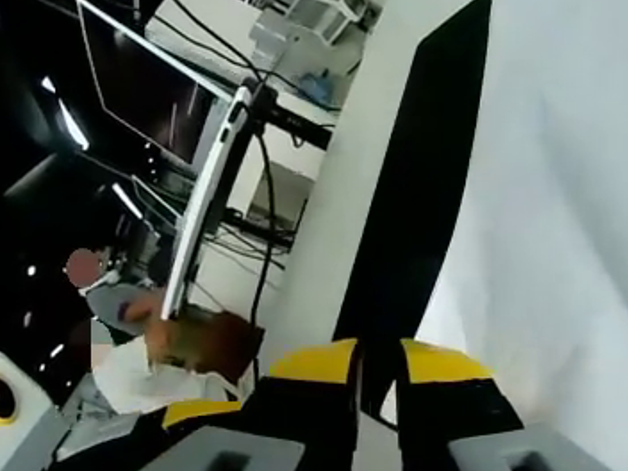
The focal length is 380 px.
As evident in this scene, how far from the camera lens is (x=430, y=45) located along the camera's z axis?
301mm

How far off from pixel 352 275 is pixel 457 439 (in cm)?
21.7

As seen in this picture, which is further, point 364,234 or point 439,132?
point 364,234

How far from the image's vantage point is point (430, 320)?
176 mm

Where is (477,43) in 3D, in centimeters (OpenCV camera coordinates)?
(11.5, -13.6, 22.5)

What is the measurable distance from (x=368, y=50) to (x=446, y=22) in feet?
0.763

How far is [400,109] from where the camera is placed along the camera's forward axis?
0.310 metres

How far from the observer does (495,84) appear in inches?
7.43

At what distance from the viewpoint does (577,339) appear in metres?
0.097

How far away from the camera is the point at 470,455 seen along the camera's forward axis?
5.6 cm

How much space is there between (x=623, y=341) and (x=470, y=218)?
10.5cm

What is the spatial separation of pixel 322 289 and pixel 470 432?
262mm

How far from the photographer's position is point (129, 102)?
0.532 metres

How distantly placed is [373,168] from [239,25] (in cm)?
427.3

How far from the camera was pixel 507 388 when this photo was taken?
11.8 cm

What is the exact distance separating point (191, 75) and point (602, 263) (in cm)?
40.1

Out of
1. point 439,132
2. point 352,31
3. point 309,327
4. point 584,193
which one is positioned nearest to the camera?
point 584,193

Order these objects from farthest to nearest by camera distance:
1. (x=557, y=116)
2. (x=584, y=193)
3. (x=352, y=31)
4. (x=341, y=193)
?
(x=352, y=31) → (x=341, y=193) → (x=557, y=116) → (x=584, y=193)

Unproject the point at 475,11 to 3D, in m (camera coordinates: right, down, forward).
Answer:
(0.126, -0.178, 0.242)

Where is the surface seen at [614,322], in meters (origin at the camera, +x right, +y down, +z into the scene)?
(0.088, 0.031, 0.085)

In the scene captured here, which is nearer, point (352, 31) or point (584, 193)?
point (584, 193)

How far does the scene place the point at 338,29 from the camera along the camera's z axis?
2.776m

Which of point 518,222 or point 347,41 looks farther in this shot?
point 347,41
